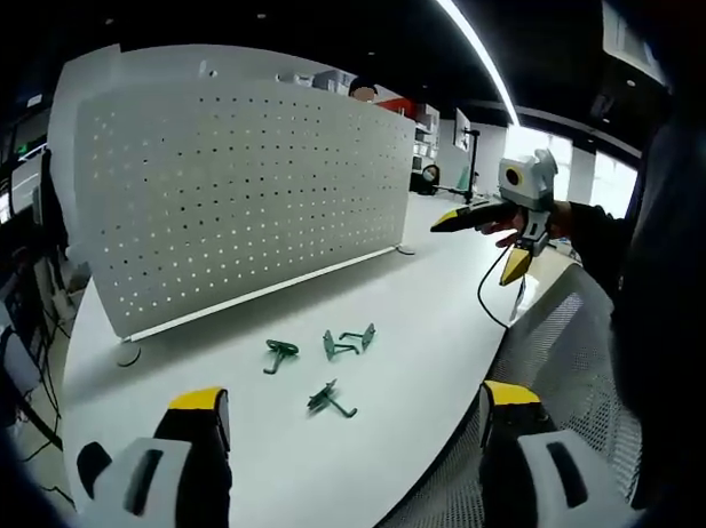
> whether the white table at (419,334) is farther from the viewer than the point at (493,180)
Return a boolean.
false
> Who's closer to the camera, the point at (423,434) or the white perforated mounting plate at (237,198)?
the point at (423,434)
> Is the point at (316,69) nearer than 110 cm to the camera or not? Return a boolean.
false
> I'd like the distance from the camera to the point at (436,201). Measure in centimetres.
179.5 cm
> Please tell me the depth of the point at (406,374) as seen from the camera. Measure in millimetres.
279 mm
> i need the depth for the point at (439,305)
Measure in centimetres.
43.3 cm
